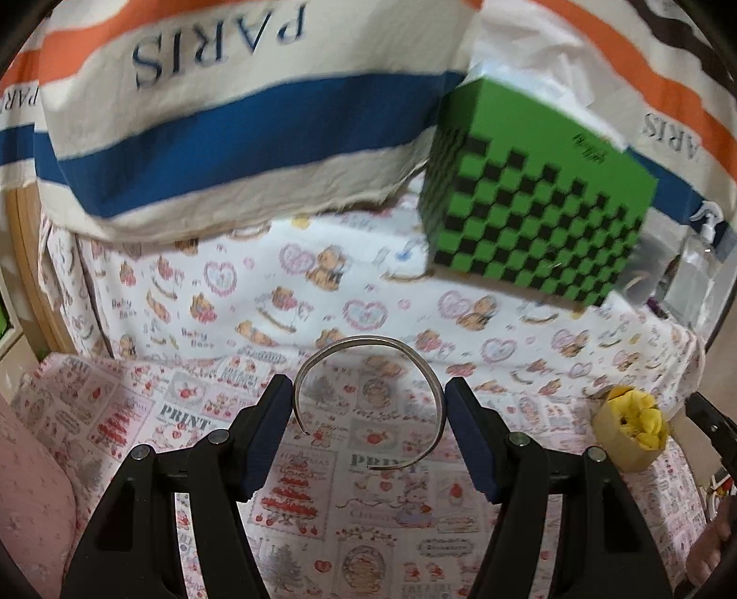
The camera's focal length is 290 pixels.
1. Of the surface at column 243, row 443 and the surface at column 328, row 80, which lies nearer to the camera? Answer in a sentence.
The surface at column 243, row 443 is closer.
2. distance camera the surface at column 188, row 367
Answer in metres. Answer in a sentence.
The surface at column 188, row 367 sits about 0.239 m away.
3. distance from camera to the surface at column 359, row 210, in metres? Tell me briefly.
About 0.250 m.
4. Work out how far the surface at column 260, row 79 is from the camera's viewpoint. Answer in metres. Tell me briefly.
Approximately 0.135 m.
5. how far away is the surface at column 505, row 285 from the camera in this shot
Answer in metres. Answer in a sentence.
That's 0.219 m.
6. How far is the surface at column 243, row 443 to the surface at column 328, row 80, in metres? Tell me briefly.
Estimated: 0.195 m.
